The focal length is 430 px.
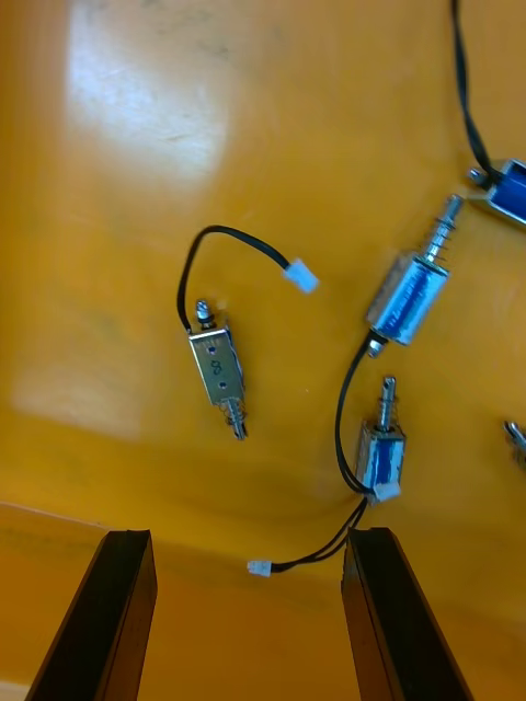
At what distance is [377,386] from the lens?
17.6 centimetres

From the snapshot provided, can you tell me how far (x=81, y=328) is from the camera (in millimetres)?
165

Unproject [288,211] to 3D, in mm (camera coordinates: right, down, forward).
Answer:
(13, -45, 151)

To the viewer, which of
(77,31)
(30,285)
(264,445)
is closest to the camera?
(77,31)

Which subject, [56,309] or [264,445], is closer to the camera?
[56,309]

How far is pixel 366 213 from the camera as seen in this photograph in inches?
5.99

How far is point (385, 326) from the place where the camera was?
0.15 metres

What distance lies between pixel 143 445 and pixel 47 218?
97 mm

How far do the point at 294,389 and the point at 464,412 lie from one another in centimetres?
7.4

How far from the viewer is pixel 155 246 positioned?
154mm

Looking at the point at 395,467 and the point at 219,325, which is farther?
the point at 395,467

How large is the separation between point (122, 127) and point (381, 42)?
0.09 metres

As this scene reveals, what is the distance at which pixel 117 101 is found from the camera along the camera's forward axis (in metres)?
0.14

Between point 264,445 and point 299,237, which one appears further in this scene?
point 264,445

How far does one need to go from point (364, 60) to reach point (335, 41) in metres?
0.01

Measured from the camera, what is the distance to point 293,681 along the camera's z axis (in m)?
0.17

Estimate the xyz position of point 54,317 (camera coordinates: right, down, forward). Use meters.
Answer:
(-0.075, -0.009, 0.163)

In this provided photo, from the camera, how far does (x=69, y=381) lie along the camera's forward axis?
17.3 centimetres

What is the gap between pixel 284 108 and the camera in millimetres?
140

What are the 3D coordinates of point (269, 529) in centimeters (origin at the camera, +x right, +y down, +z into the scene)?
(0.8, 8.9, 20.2)

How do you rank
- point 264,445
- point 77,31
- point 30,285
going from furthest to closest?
1. point 264,445
2. point 30,285
3. point 77,31

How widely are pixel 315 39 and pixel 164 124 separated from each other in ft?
0.18

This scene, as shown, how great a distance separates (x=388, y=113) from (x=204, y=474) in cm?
15.8
